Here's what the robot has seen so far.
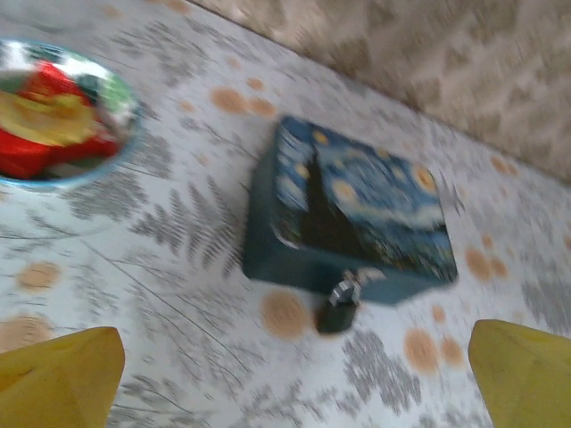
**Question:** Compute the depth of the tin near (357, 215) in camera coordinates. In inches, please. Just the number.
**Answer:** 10.8

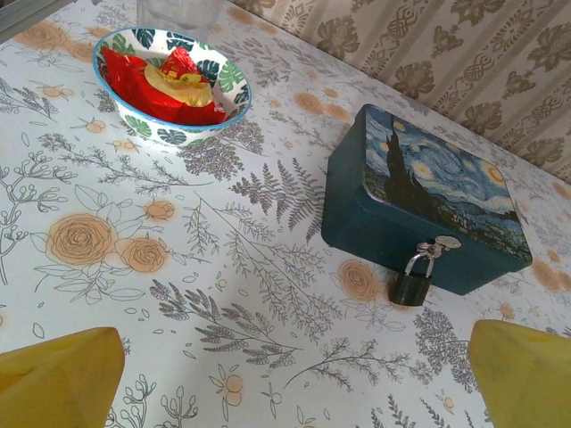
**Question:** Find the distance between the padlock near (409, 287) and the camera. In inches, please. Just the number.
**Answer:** 11.5

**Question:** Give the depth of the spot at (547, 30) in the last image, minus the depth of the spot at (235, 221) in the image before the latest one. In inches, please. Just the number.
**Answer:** 6.7

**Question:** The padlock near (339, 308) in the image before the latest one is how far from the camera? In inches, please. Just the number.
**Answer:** 11.0

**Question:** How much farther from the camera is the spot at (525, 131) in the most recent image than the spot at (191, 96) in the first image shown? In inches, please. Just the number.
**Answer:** 9.1

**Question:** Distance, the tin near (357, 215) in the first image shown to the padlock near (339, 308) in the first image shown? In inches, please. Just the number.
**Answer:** 3.0

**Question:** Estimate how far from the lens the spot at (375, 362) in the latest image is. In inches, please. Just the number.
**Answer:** 10.4

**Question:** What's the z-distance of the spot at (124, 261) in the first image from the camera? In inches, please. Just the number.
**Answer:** 9.9

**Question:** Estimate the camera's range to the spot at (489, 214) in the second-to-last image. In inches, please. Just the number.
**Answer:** 20.4

